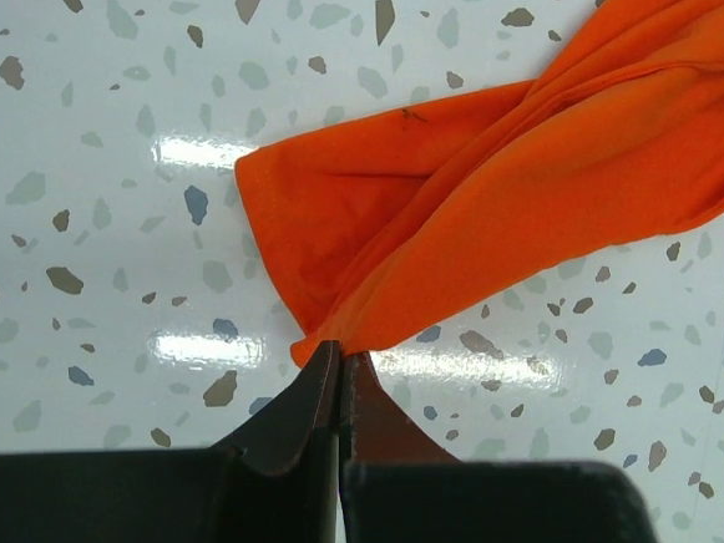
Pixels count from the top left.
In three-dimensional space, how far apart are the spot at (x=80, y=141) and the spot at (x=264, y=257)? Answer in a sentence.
It comes to 0.118 m.
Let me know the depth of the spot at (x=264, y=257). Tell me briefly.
About 0.272 m.
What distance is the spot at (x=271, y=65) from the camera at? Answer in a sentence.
It's 0.269 m away.
